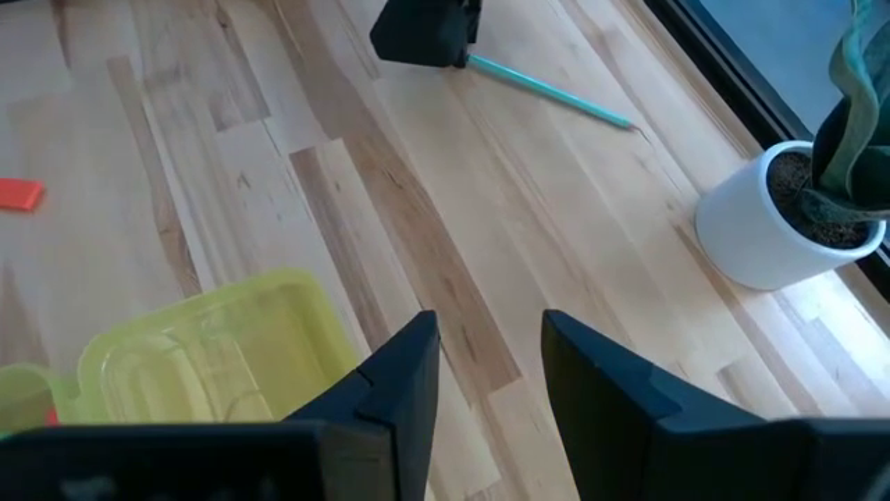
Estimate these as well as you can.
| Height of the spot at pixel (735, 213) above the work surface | 0.045m. |
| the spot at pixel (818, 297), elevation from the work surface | 0.000m. |
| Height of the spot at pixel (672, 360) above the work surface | 0.000m. |
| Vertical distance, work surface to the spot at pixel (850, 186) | 0.120m. |
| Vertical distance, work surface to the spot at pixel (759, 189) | 0.072m. |
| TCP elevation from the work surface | 0.213m. |
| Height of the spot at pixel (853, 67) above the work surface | 0.161m. |
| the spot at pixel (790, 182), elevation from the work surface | 0.071m. |
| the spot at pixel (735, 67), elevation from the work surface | 0.018m. |
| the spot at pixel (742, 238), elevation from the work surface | 0.038m. |
